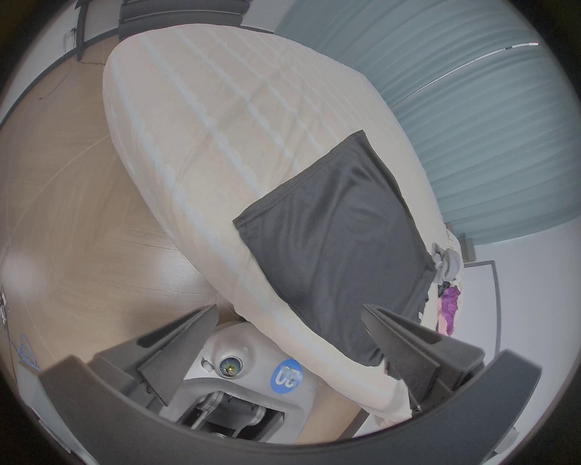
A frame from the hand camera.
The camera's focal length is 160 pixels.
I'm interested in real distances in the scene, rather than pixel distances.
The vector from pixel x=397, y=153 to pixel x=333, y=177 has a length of 546 mm.
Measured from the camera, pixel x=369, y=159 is 332 mm away.
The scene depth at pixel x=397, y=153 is 537 mm.
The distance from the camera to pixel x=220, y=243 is 151 mm.
